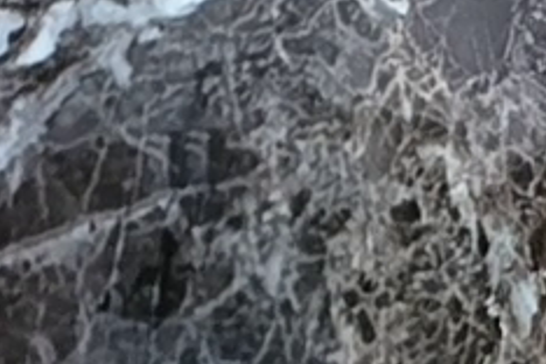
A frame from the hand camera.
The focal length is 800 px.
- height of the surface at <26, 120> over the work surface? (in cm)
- approx. 0.0 centimetres
